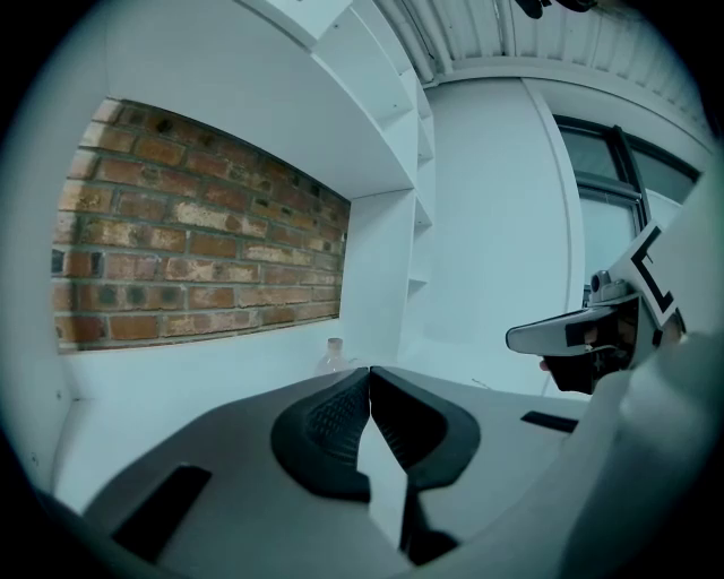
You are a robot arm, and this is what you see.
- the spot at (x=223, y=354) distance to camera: 29.6 centimetres.
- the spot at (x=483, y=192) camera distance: 75.1 centimetres.
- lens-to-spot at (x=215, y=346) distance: 29.0 centimetres.
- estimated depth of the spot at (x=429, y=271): 67.6 centimetres.
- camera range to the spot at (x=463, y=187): 79.5 centimetres.
